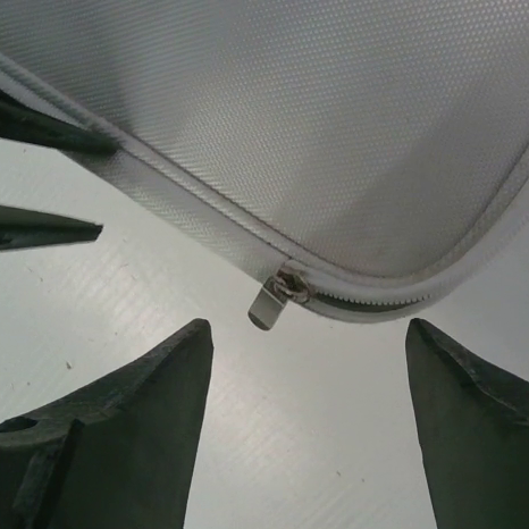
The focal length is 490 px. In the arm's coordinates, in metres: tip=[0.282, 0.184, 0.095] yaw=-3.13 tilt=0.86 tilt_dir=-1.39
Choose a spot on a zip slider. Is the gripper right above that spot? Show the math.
Zip slider: at (284, 288)
Where the gripper would land: (342, 299)
Offset right in the image ≈ -0.008 m
Offset up in the image ≈ 0.012 m
Image right, in the arm's axes = (cos(yaw), sin(yaw)) = (cos(-3.13), sin(-3.13)) = (-1.000, -0.012)
Image up, in the arm's axes = (-sin(yaw), cos(yaw)) = (0.012, -1.000)
Move = offset right × image right + offset up × image up = -0.008 × (-1.000, -0.012) + 0.012 × (0.012, -1.000) = (0.008, -0.012) m
Target = tip + move = (0.282, 0.184) + (0.008, -0.012) = (0.290, 0.172) m
Length of the move = √(0.008² + (-0.012)²) = 0.014 m
Lined up (within 0.02 m)? 0.014 < 0.02, so yes
